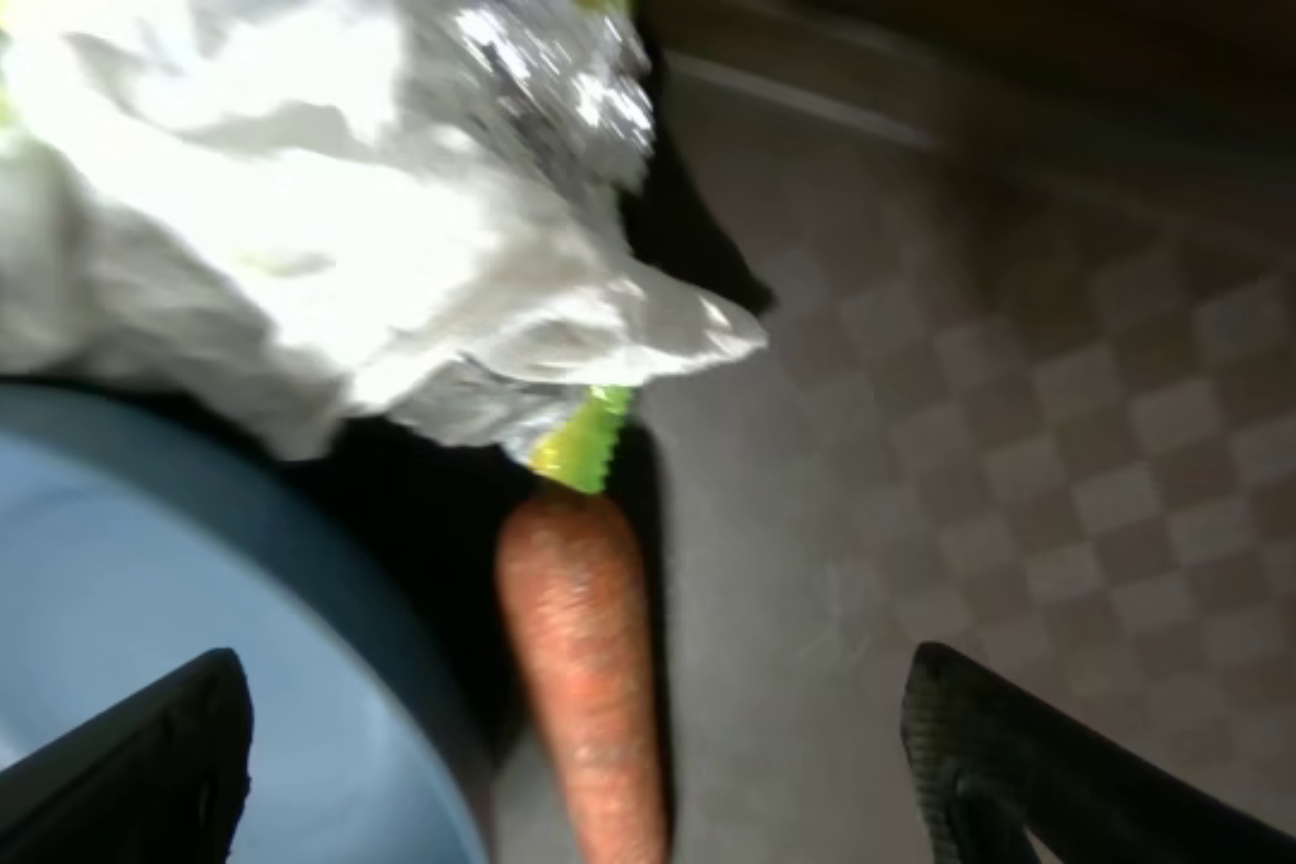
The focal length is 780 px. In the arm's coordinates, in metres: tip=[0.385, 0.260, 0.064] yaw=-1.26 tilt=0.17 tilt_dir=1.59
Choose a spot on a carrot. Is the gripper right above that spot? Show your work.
Carrot: at (570, 555)
Going straight down, the gripper lands at: (605, 519)
Offset right in the image ≈ -0.006 m
Offset up in the image ≈ -0.005 m
Image right, in the arm's axes = (cos(yaw), sin(yaw)) = (cos(-1.26), sin(-1.26)) = (0.306, -0.952)
Image up, in the arm's axes = (-sin(yaw), cos(yaw)) = (0.952, 0.306)
Move = offset right * image right + offset up * image up = -0.006 * (0.306, -0.952) + (-0.005) * (0.952, 0.306) = (-0.007, 0.004) m
New position = tip + move = (0.385, 0.260) + (-0.007, 0.004) = (0.378, 0.264) m
Distance to move = sqrt((-0.007)^2 + 0.004^2) = 0.008 m
Lined up (within 0.02 m)? 0.008 < 0.02, so yes
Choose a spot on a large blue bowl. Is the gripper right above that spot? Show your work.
Large blue bowl: at (46, 548)
Going straight down, the gripper lands at: (605, 519)
Offset right in the image ≈ -0.141 m
Offset up in the image ≈ -0.033 m
Image right, in the arm's axes = (cos(yaw), sin(yaw)) = (cos(-1.26), sin(-1.26)) = (0.306, -0.952)
Image up, in the arm's axes = (-sin(yaw), cos(yaw)) = (0.952, 0.306)
Move = offset right * image right + offset up * image up = -0.141 * (0.306, -0.952) + (-0.033) * (0.952, 0.306) = (-0.075, 0.124) m
New position = tip + move = (0.385, 0.260) + (-0.075, 0.124) = (0.310, 0.384) m
Distance to move = sqrt((-0.075)^2 + 0.124^2) = 0.145 m
Lined up (within 0.02 m)? 0.145 >= 0.02, so no
